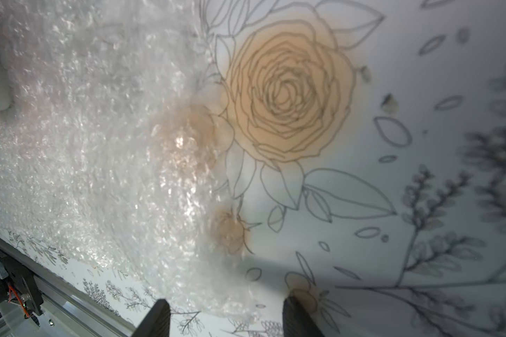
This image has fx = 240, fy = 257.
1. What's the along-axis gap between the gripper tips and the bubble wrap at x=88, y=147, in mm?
64 mm
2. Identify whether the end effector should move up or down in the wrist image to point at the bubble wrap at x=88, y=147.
up
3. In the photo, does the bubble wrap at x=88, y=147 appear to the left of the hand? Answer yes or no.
yes
